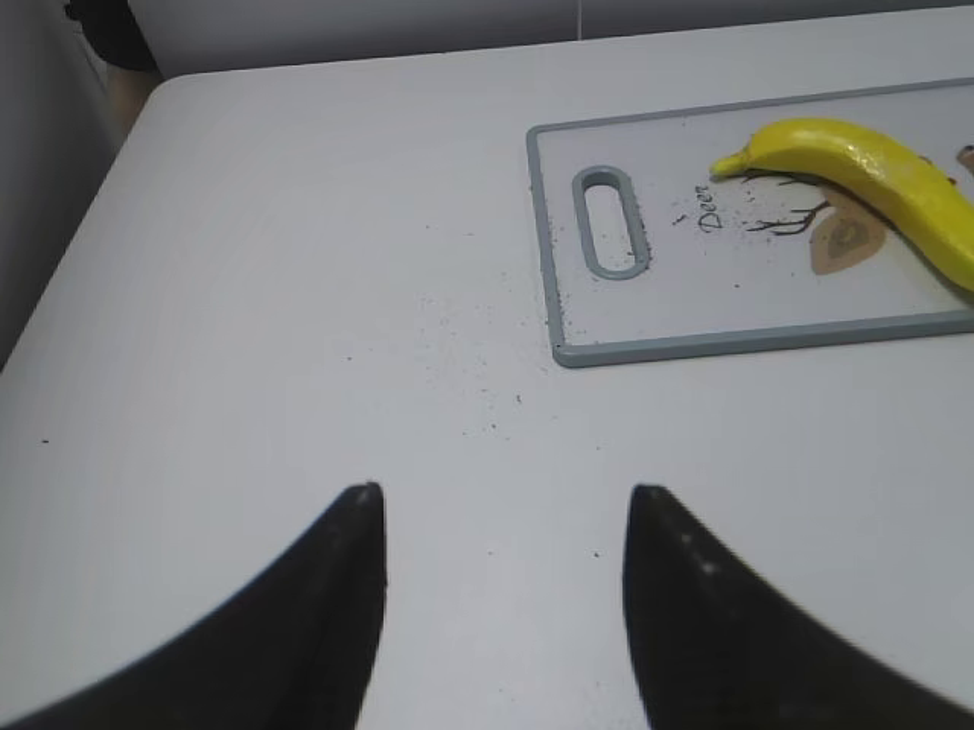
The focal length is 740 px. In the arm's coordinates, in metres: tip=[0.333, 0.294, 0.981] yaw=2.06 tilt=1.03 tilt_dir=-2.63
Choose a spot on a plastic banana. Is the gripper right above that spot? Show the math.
Plastic banana: at (857, 158)
Where the gripper would land: below the picture
Gap right in the picture ≈ 0.212 m
Gap up in the picture ≈ 0.324 m
Picture right, in the arm's axes = (cos(yaw), sin(yaw)) = (cos(2.06), sin(2.06)) = (-0.470, 0.883)
Picture up, in the arm's axes = (-sin(yaw), cos(yaw)) = (-0.883, -0.470)
Move = gap right × picture right + gap up × picture up = 0.212 × (-0.470, 0.883) + 0.324 × (-0.883, -0.470) = (-0.386, 0.035) m
New position = tip + move = (0.333, 0.294) + (-0.386, 0.035) = (-0.053, 0.329) m
Distance to move = √((-0.386)² + 0.035²) = 0.388 m
Lined up (within 0.02 m)? 0.388 ≥ 0.02, so no
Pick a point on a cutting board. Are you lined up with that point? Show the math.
Cutting board: at (667, 262)
Where the gripper would land: below the picture
Gap right in the picture ≈ 0.096 m
Gap up in the picture ≈ 0.273 m
Picture right, in the arm's axes = (cos(yaw), sin(yaw)) = (cos(2.06), sin(2.06)) = (-0.470, 0.883)
Picture up, in the arm's axes = (-sin(yaw), cos(yaw)) = (-0.883, -0.470)
Move = gap right × picture right + gap up × picture up = 0.096 × (-0.470, 0.883) + 0.273 × (-0.883, -0.470) = (-0.286, -0.044) m
New position = tip + move = (0.333, 0.294) + (-0.286, -0.044) = (0.047, 0.250) m
Distance to move = √((-0.286)² + (-0.044)²) = 0.289 m
Lined up (within 0.02 m)? 0.289 ≥ 0.02, so no
